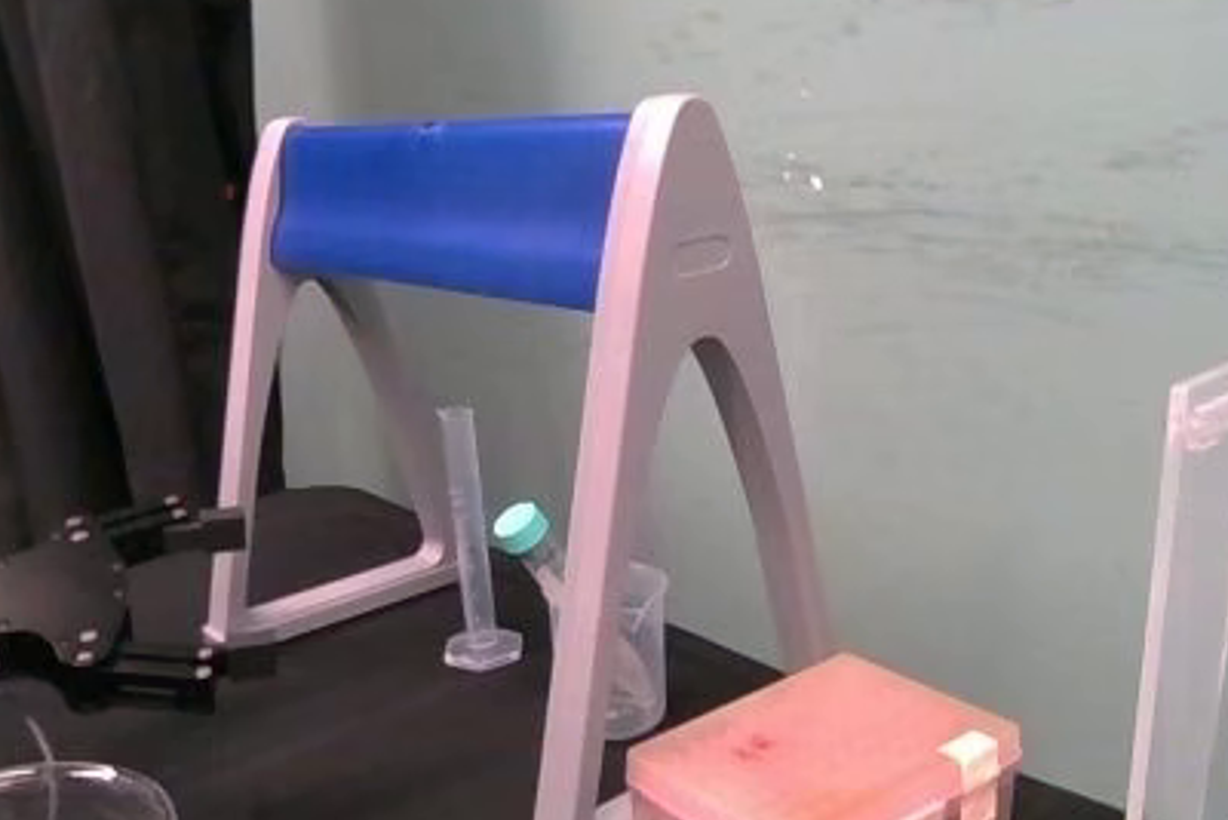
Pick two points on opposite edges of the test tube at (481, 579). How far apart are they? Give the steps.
Physical size ~ 11.4 cm
Opposite edges: (478, 452), (484, 670)
Size in the image = sqrt((484 - 478)**2 + (670 - 452)**2) = 218 px
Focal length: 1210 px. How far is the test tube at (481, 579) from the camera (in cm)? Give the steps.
Depth = focal length * physical size / size in the image = 1210 * 11.4 / 218 = 63.3 cm
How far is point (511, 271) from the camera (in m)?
0.464
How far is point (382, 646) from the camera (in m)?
0.662
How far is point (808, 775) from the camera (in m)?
0.409
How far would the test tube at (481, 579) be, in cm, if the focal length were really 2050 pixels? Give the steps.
Depth = focal length * physical size / size in the image = 2050 * 11.4 / 218 = 107.2 cm
